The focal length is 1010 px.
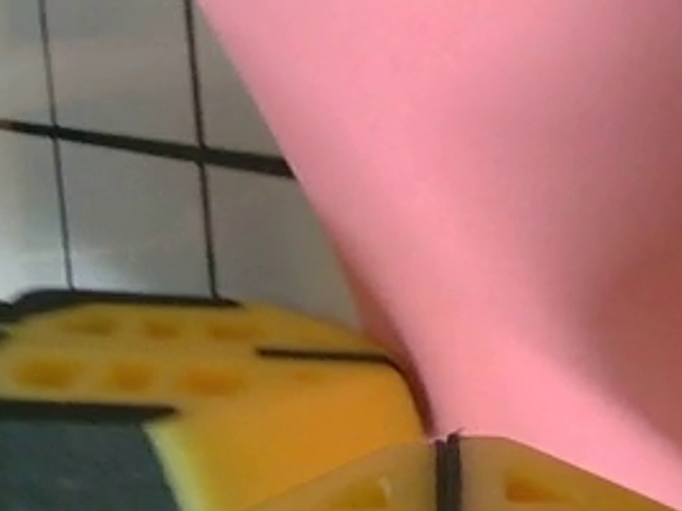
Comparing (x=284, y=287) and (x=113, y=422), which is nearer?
(x=113, y=422)

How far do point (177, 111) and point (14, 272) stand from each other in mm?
162

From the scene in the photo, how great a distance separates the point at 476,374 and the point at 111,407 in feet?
0.161

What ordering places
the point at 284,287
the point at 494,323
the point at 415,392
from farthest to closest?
the point at 284,287, the point at 415,392, the point at 494,323

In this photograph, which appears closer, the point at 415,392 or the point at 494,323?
the point at 494,323

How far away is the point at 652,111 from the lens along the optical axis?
0.099 meters

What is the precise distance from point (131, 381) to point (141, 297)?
0.033 m

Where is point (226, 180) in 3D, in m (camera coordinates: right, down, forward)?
(-0.023, -0.015, 0.205)

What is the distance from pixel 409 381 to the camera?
0.158 meters

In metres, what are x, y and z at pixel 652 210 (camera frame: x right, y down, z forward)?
(0.033, -0.005, 0.104)

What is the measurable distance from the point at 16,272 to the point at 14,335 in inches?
7.91

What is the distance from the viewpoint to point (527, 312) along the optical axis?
0.404ft

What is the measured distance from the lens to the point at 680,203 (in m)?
0.102

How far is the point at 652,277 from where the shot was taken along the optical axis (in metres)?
0.108

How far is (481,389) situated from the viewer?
0.140 metres

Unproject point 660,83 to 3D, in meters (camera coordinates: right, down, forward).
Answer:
(0.032, -0.017, 0.098)

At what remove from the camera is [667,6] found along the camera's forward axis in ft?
0.307

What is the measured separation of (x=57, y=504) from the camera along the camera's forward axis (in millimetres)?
138

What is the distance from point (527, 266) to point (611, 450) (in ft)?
0.080

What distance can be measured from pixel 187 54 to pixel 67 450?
0.100 meters

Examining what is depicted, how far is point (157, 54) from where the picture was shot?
223 millimetres

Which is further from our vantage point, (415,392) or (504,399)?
(415,392)

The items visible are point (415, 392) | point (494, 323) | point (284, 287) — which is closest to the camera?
point (494, 323)
